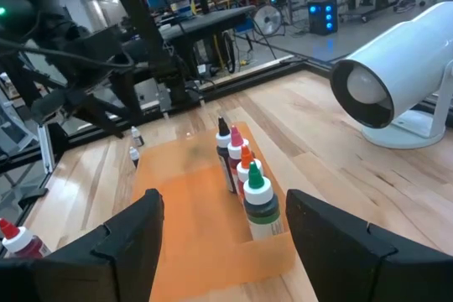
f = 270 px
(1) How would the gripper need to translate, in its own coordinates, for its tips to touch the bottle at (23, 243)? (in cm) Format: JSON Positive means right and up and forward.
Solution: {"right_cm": -21.4, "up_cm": -15.1, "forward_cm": 15.8}
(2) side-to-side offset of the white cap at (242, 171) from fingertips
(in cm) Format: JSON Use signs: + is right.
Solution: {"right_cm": 3.5}
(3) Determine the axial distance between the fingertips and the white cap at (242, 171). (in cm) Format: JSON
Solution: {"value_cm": 17.2}
